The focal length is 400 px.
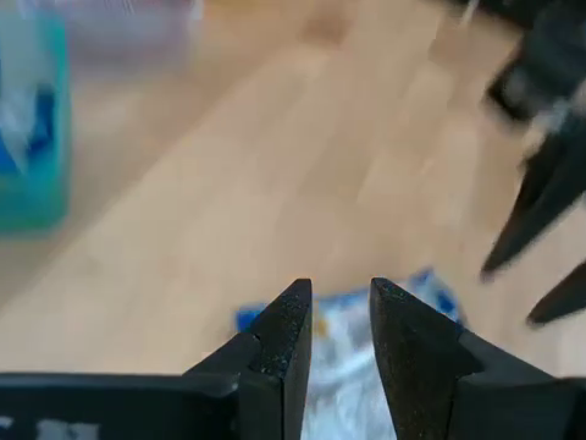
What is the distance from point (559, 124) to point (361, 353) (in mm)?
166

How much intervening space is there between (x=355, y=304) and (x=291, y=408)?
0.660 feet

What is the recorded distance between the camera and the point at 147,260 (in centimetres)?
24.5

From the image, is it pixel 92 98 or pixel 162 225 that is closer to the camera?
pixel 162 225

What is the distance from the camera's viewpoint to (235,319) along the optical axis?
240mm

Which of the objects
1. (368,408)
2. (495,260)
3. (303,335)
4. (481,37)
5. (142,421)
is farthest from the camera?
(481,37)

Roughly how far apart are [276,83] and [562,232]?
311 mm

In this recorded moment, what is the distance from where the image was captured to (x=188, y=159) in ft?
0.98

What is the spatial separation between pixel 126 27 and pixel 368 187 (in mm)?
223

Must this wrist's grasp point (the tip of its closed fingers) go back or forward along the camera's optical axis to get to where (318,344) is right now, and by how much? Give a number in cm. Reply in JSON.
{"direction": "forward", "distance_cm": 13.2}

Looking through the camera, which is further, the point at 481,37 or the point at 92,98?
the point at 481,37

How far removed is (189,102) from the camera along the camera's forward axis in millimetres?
332

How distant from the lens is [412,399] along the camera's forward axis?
0.242 ft

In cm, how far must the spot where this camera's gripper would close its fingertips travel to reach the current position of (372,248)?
19.6

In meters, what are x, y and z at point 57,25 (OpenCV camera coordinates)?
(-0.152, -0.126, 0.259)

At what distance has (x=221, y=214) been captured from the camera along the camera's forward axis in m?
0.28

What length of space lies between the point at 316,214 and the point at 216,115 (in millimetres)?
120

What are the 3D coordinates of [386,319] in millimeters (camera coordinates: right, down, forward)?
(21, 22, 88)

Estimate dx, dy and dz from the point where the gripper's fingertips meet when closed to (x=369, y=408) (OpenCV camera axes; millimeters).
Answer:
(32, 90, 119)

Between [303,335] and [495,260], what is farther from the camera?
[495,260]

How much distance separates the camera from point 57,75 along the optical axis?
0.25m

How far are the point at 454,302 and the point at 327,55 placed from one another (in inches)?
11.45

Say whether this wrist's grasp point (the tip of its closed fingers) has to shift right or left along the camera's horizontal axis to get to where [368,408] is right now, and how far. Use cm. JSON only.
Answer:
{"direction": "right", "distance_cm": 3.1}

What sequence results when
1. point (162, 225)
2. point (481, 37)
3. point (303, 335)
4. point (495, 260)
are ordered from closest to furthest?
1. point (303, 335)
2. point (495, 260)
3. point (162, 225)
4. point (481, 37)

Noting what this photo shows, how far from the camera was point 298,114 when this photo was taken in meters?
0.36

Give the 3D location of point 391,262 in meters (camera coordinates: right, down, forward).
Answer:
(0.074, 0.032, 0.296)

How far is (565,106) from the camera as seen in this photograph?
0.18m
